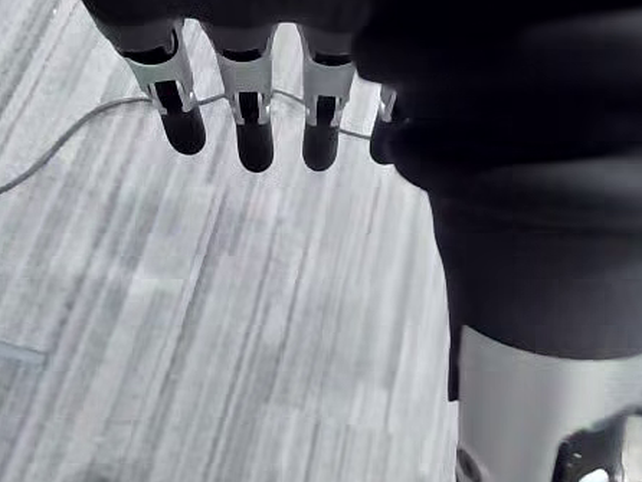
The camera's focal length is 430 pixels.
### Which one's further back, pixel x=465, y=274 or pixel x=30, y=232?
Pixel x=30, y=232

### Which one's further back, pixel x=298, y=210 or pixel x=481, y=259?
Pixel x=298, y=210

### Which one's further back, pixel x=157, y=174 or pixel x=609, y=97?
Pixel x=157, y=174

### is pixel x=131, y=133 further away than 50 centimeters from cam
Yes

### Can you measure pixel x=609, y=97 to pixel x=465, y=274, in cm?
5.5 centimeters

